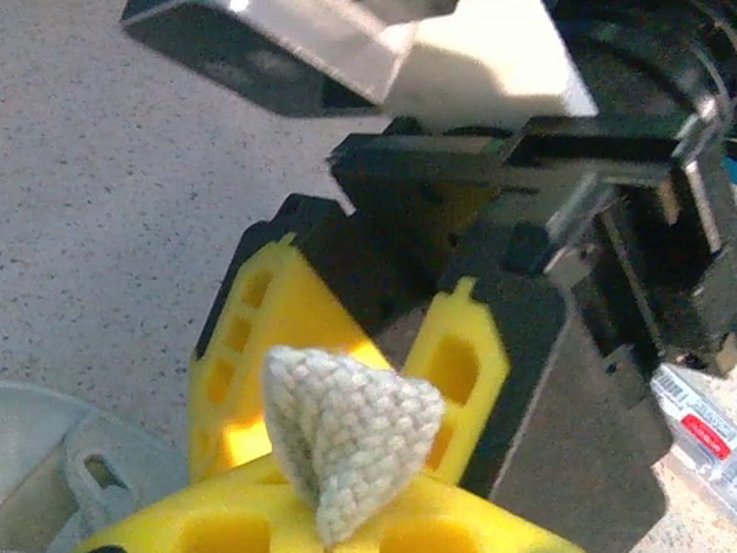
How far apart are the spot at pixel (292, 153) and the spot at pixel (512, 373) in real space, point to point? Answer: Roughly 347 millimetres.
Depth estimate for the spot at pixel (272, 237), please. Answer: Roughly 155 millimetres.
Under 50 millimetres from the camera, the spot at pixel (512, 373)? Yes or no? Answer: No.
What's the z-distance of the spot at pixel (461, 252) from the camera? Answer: Roughly 112 millimetres.
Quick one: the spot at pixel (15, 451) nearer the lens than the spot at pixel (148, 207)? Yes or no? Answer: Yes.
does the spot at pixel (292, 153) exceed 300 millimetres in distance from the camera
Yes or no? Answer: Yes.
